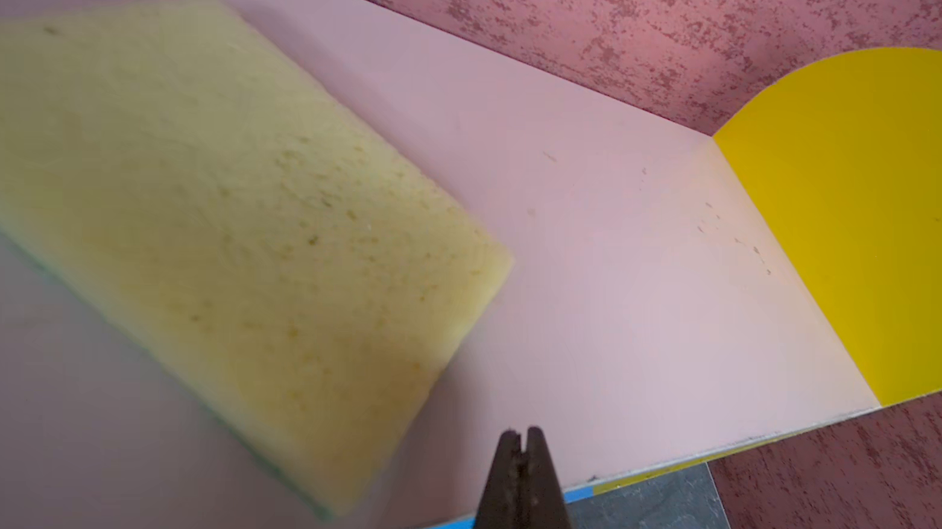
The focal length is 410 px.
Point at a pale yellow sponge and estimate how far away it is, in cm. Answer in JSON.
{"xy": [173, 168], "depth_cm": 9.0}
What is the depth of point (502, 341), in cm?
12.7
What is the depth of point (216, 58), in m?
0.114
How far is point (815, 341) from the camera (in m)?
0.229
